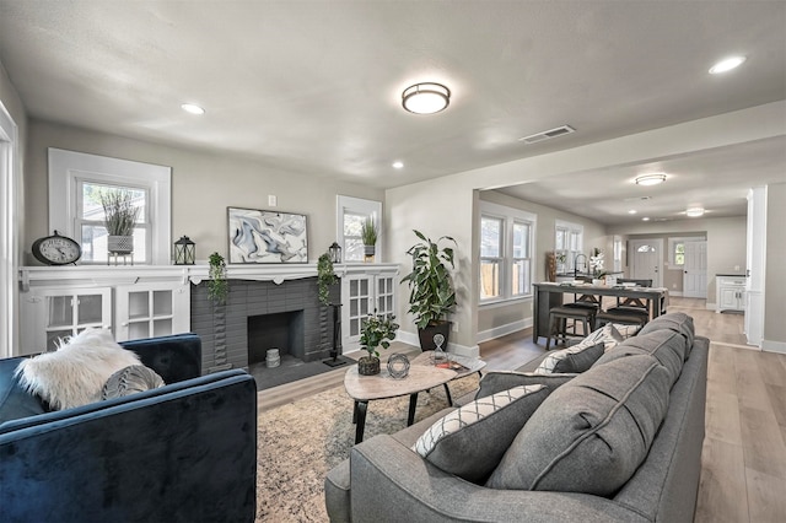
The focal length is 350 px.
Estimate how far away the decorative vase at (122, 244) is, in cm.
304.3
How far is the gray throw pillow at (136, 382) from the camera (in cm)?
152.3
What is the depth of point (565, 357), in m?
1.670
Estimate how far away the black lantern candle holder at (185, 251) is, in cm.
346.9
